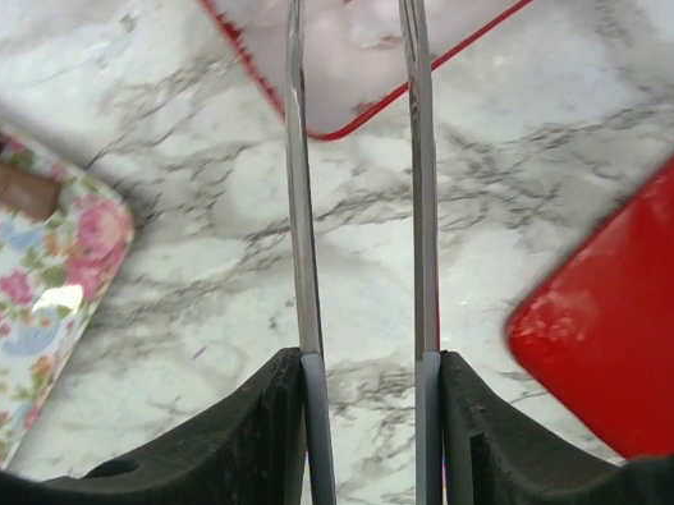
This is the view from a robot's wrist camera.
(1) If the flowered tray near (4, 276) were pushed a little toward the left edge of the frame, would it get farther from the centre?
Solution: Yes.
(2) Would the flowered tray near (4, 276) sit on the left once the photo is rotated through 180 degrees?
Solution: No.
